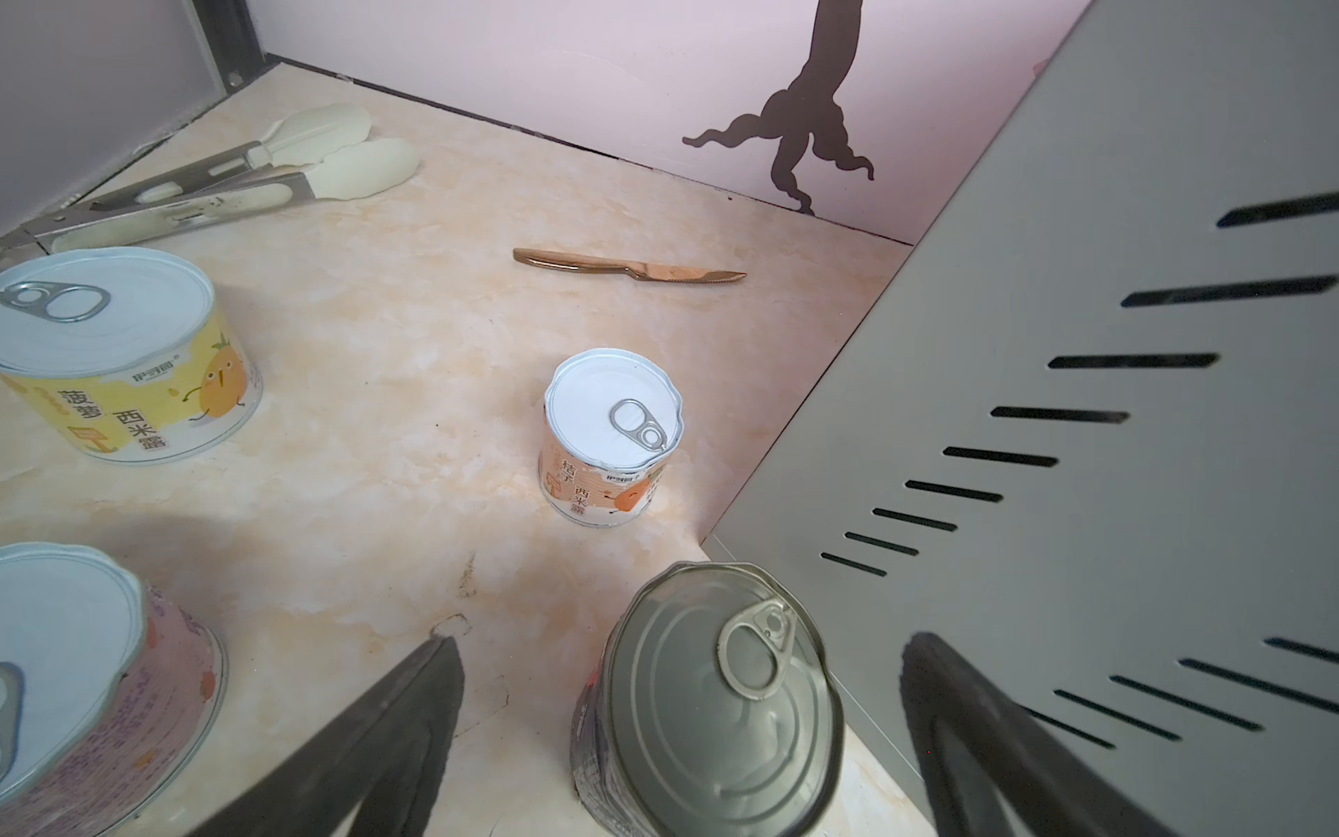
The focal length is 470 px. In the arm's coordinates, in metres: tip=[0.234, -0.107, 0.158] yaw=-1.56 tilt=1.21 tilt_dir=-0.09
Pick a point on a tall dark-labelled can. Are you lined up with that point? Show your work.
Tall dark-labelled can: at (708, 725)
Spot straight below the gripper: (628, 716)
Gap right in the picture: about 0.022 m
Gap up in the picture: about -0.001 m
Picture right, in the arm's axes = (cos(yaw), sin(yaw)) = (cos(-1.56), sin(-1.56)) = (0.011, -1.000)
Picture up, in the arm's axes = (-sin(yaw), cos(yaw)) = (1.000, 0.011)
Move = gap right * picture right + gap up * picture up = 0.022 * (0.011, -1.000) + (-0.001) * (1.000, 0.011) = (-0.001, -0.022) m
New position = tip + move = (0.234, -0.107) + (-0.001, -0.022) = (0.233, -0.129) m
Length of the move = sqrt((-0.001)^2 + (-0.022)^2) = 0.022 m
Lined up (within 0.02 m)? 0.022 >= 0.02, so no
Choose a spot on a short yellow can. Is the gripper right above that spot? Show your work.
Short yellow can: at (123, 356)
Spot straight below the gripper: (628, 716)
Gap right in the picture: about -0.211 m
Gap up in the picture: about 0.117 m
Picture right, in the arm's axes = (cos(yaw), sin(yaw)) = (cos(-1.56), sin(-1.56)) = (0.011, -1.000)
Picture up, in the arm's axes = (-sin(yaw), cos(yaw)) = (1.000, 0.011)
Move = gap right * picture right + gap up * picture up = -0.211 * (0.011, -1.000) + 0.117 * (1.000, 0.011) = (0.115, 0.212) m
New position = tip + move = (0.234, -0.107) + (0.115, 0.212) = (0.349, 0.105) m
Length of the move = sqrt(0.115^2 + 0.212^2) = 0.241 m
Lined up (within 0.02 m)? 0.241 >= 0.02, so no
